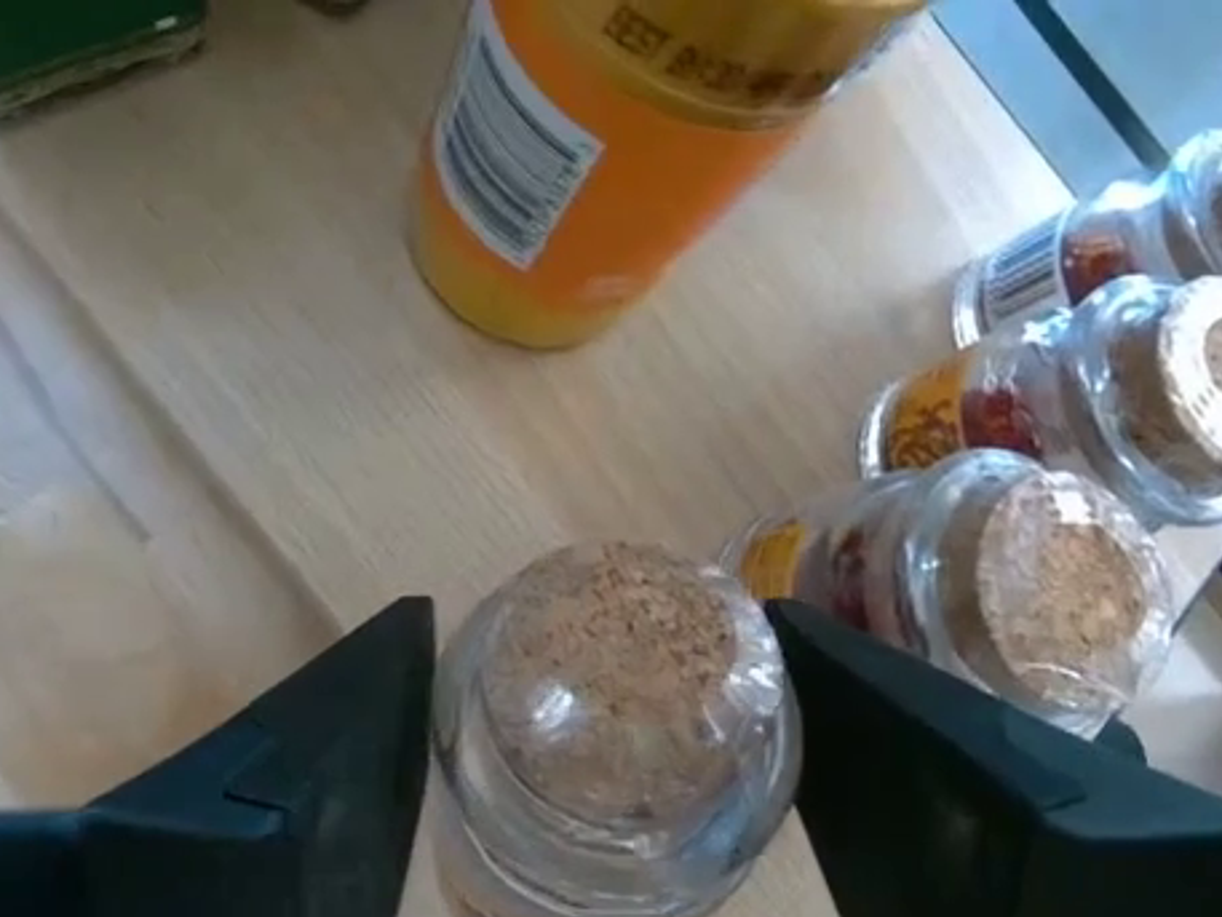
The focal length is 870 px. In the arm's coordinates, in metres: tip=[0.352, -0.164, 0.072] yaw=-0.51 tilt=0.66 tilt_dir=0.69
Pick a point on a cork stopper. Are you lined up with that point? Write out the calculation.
Cork stopper: at (632, 677)
Where the gripper would land if it went straight down: (605, 635)
Error right in the image ~ -0.007 m, after correcting for the viewing angle (in raw pixels, the point is right of the landing spot)
Error up in the image ~ -0.006 m
Image right, in the arm's axes = (cos(yaw), sin(yaw)) = (cos(-0.51), sin(-0.51)) = (0.873, -0.488)
Image up, in the arm's axes = (-sin(yaw), cos(yaw)) = (0.488, 0.873)
Move = error right * image right + error up * image up = -0.007 * (0.873, -0.488) + (-0.006) * (0.488, 0.873) = (-0.009, -0.002) m
New position = tip + move = (0.352, -0.164) + (-0.009, -0.002) = (0.343, -0.166) m
Length of the move = sqrt((-0.009)**2 + (-0.002)**2) = 0.009 m
Lined up (within 0.02 m)? 0.009 < 0.02, so yes
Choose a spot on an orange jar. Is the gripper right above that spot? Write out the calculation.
Orange jar: at (627, 105)
Where the gripper would land if it went straight down: (605, 635)
Error right in the image ~ 0.003 m
Error up in the image ~ 0.074 m
Image right, in the arm's axes = (cos(yaw), sin(yaw)) = (cos(-0.51), sin(-0.51)) = (0.873, -0.488)
Image up, in the arm's axes = (-sin(yaw), cos(yaw)) = (0.488, 0.873)
Move = error right * image right + error up * image up = 0.003 * (0.873, -0.488) + 0.074 * (0.488, 0.873) = (0.039, 0.063) m
New position = tip + move = (0.352, -0.164) + (0.039, 0.063) = (0.391, -0.101) m
Length of the move = sqrt(0.039**2 + 0.063**2) = 0.074 m
Lined up (within 0.02 m)? 0.074 >= 0.02, so no
